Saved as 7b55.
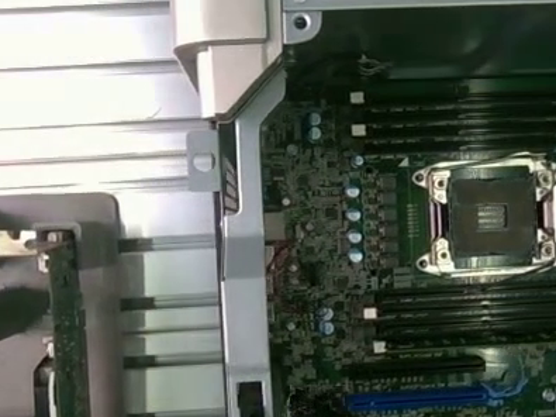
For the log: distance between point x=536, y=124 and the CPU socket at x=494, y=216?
0.065 m.

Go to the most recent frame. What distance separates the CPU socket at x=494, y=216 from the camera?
0.359 m.

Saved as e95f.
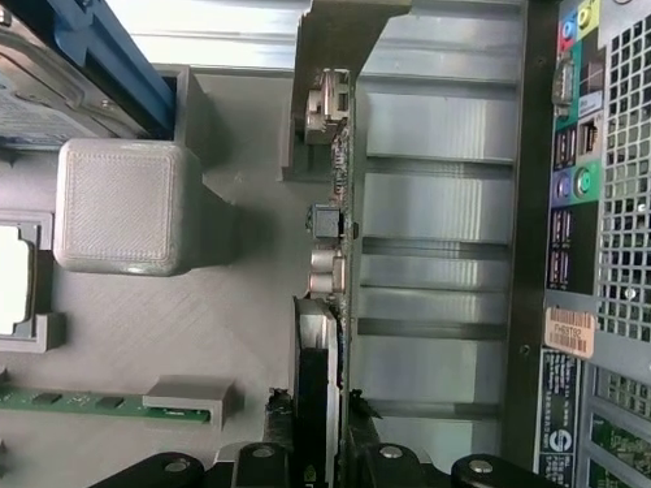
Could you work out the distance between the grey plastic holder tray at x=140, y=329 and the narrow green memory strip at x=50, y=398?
0.050 m.

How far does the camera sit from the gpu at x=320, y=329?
0.139 m.

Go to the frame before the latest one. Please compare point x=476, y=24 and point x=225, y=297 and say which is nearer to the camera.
Point x=225, y=297.

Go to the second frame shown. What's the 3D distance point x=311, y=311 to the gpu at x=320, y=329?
0.007 m.

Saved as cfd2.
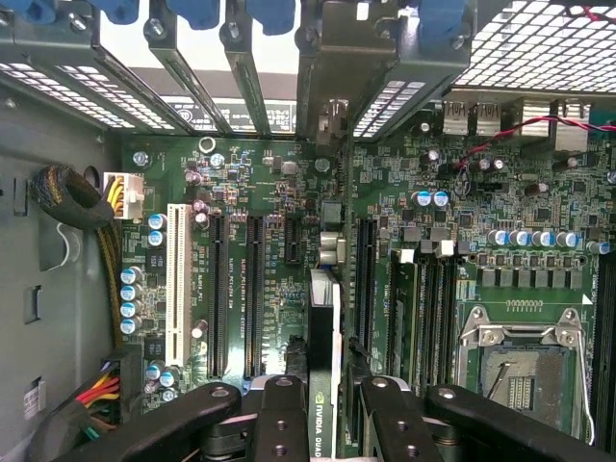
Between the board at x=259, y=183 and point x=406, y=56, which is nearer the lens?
Point x=406, y=56.

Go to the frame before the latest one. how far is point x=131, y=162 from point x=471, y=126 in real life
0.194 m.

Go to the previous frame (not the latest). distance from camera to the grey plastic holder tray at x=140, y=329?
0.243 m.

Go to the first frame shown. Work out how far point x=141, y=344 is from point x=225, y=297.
0.191 m.

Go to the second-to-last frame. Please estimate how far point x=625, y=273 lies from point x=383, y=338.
0.109 m.

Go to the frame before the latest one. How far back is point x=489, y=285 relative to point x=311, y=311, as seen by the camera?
0.113 m.

